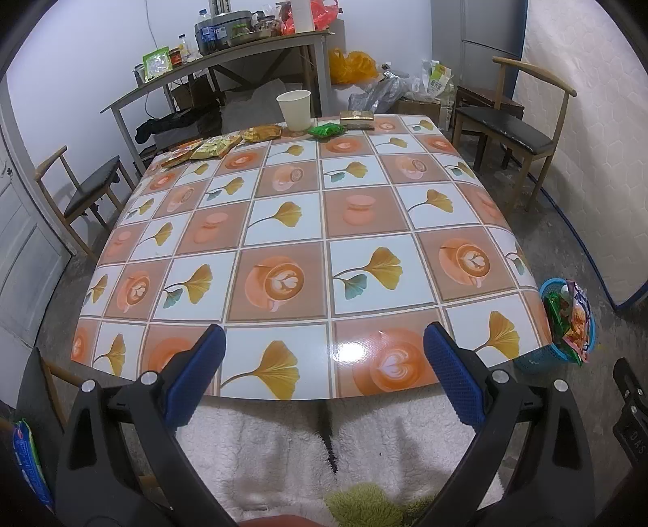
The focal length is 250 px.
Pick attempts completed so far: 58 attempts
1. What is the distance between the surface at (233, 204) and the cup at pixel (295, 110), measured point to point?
274 mm.
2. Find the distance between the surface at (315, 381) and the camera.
180 mm.
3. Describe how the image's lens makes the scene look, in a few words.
Wide-angle, with curved distortion
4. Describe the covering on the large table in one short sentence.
The table has a glossy checkered covering printed with yellow leaves and coffee cups.
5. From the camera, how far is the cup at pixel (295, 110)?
465 mm.
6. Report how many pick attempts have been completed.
58 attempts
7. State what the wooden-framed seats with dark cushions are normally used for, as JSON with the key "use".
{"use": "sitting on"}
